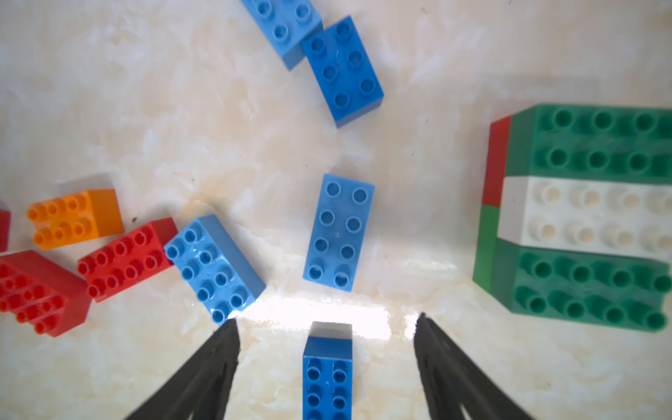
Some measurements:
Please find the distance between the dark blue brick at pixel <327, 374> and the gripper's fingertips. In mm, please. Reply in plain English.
The separation between the fingertips and the dark blue brick at pixel <327, 374> measures 68 mm.
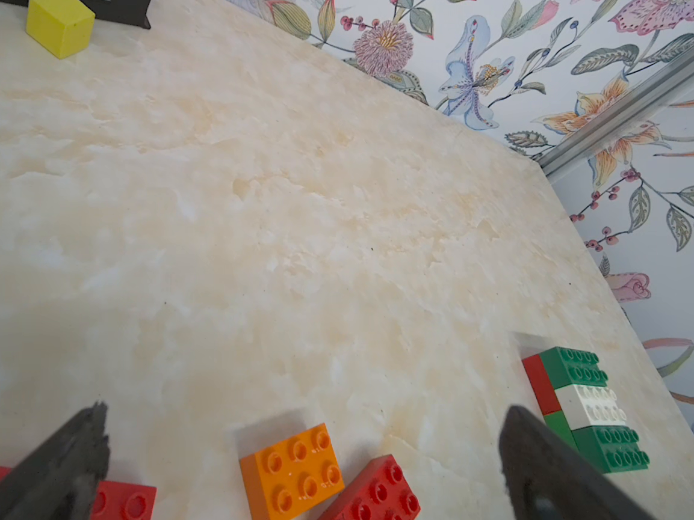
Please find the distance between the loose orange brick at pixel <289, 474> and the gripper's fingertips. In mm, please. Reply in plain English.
The separation between the fingertips and the loose orange brick at pixel <289, 474> measures 138 mm.
